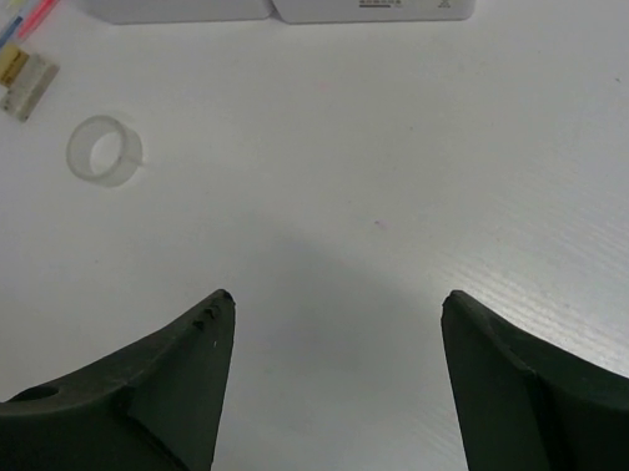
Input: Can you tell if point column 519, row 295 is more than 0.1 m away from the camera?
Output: Yes.
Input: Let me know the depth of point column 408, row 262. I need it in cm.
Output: Depth: 31.9 cm.
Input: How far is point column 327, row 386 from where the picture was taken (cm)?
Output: Estimated at 32.0 cm.
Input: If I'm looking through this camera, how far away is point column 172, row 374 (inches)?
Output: Looks like 3.7 in.
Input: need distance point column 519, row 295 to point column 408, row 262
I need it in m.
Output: About 0.072 m apart.
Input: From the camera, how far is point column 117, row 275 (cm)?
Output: Close to 36.6 cm.
